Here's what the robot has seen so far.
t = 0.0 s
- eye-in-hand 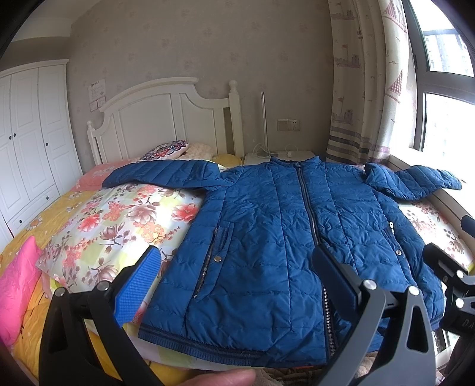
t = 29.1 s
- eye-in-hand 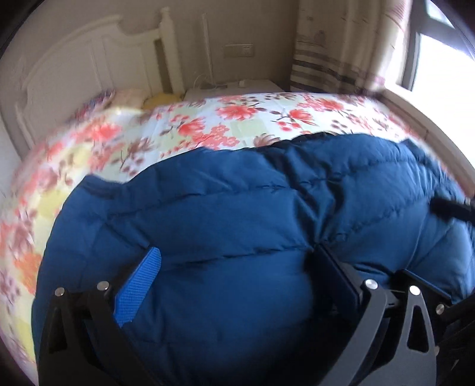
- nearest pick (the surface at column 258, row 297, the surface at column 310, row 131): The surface at column 258, row 297.
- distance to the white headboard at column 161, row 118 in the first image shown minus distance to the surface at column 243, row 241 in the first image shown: 0.924 metres.
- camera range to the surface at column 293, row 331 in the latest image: 0.075 metres.
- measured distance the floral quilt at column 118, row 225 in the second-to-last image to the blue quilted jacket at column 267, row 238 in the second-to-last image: 0.366 metres.
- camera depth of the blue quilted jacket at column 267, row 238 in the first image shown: 0.363 metres.
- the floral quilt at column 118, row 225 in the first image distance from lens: 0.390 metres.
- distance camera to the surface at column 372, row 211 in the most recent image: 0.106 metres.
